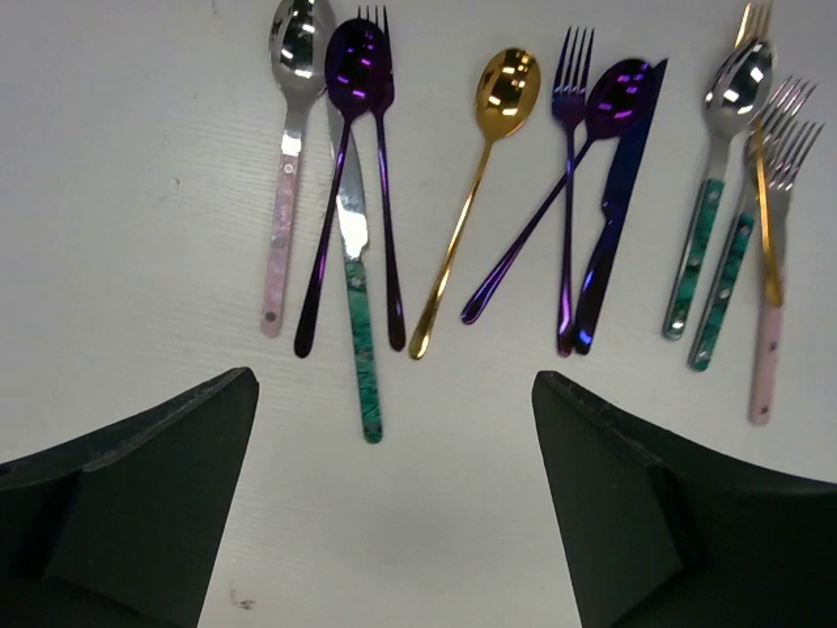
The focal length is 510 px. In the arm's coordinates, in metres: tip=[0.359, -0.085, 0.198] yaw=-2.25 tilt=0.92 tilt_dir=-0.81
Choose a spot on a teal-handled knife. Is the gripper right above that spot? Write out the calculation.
Teal-handled knife: at (357, 315)
Going straight down, the gripper lands at: (359, 356)
Error right in the image ≈ -0.002 m
Error up in the image ≈ 0.026 m
Image right, in the arm's axes = (cos(yaw), sin(yaw)) = (cos(-2.25), sin(-2.25)) = (-0.628, -0.778)
Image up, in the arm's axes = (-sin(yaw), cos(yaw)) = (0.778, -0.628)
Move = error right · image right + error up · image up = -0.002 · (-0.628, -0.778) + 0.026 · (0.778, -0.628) = (0.021, -0.015) m
Target = tip + move = (0.359, -0.085) + (0.021, -0.015) = (0.380, -0.100) m
Length of the move = √(0.021² + (-0.015)²) = 0.026 m
Lined up (within 0.02 m)? 0.026 ≥ 0.02, so no
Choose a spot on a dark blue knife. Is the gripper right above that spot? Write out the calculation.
Dark blue knife: at (612, 223)
Going straight down, the gripper lands at: (359, 356)
Error right in the image ≈ 0.170 m
Error up in the image ≈ 0.091 m
Image right, in the arm's axes = (cos(yaw), sin(yaw)) = (cos(-2.25), sin(-2.25)) = (-0.628, -0.778)
Image up, in the arm's axes = (-sin(yaw), cos(yaw)) = (0.778, -0.628)
Move = error right · image right + error up · image up = 0.170 · (-0.628, -0.778) + 0.091 · (0.778, -0.628) = (-0.036, -0.189) m
Target = tip + move = (0.359, -0.085) + (-0.036, -0.189) = (0.323, -0.274) m
Length of the move = √((-0.036)² + (-0.189)²) = 0.192 m
Lined up (within 0.02 m)? 0.192 ≥ 0.02, so no
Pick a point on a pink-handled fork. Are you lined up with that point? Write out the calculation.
Pink-handled fork: at (768, 340)
Going straight down, the gripper lands at: (359, 356)
Error right in the image ≈ 0.289 m
Error up in the image ≈ 0.012 m
Image right, in the arm's axes = (cos(yaw), sin(yaw)) = (cos(-2.25), sin(-2.25)) = (-0.628, -0.778)
Image up, in the arm's axes = (-sin(yaw), cos(yaw)) = (0.778, -0.628)
Move = error right · image right + error up · image up = 0.289 · (-0.628, -0.778) + 0.012 · (0.778, -0.628) = (-0.172, -0.232) m
Target = tip + move = (0.359, -0.085) + (-0.172, -0.232) = (0.187, -0.317) m
Length of the move = √((-0.172)² + (-0.232)²) = 0.289 m
Lined up (within 0.02 m)? 0.289 ≥ 0.02, so no
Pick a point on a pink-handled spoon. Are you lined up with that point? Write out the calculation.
Pink-handled spoon: at (281, 195)
Going straight down, the gripper lands at: (359, 356)
Error right in the image ≈ -0.049 m
Error up in the image ≈ 0.099 m
Image right, in the arm's axes = (cos(yaw), sin(yaw)) = (cos(-2.25), sin(-2.25)) = (-0.628, -0.778)
Image up, in the arm's axes = (-sin(yaw), cos(yaw)) = (0.778, -0.628)
Move = error right · image right + error up · image up = -0.049 · (-0.628, -0.778) + 0.099 · (0.778, -0.628) = (0.108, -0.024) m
Target = tip + move = (0.359, -0.085) + (0.108, -0.024) = (0.467, -0.109) m
Length of the move = √(0.108² + (-0.024)²) = 0.111 m
Lined up (within 0.02 m)? 0.111 ≥ 0.02, so no
